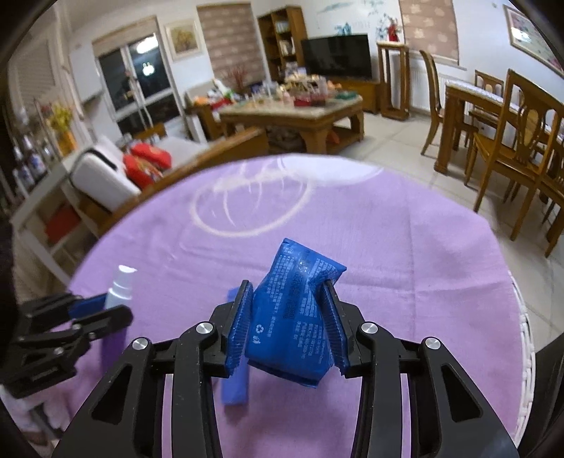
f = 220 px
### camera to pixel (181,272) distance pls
0.2 m

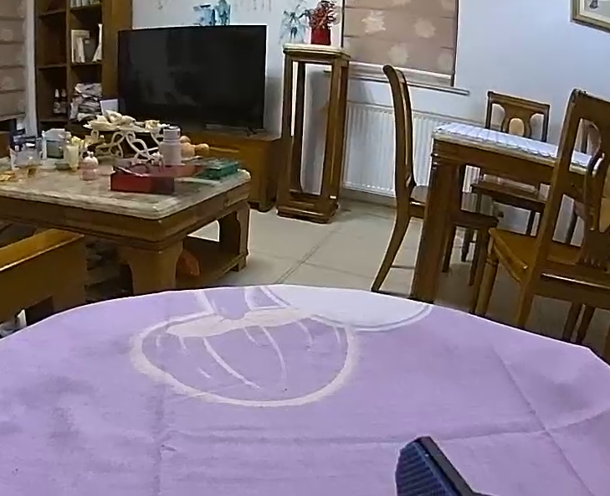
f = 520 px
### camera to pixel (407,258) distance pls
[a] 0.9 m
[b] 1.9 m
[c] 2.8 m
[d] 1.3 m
c

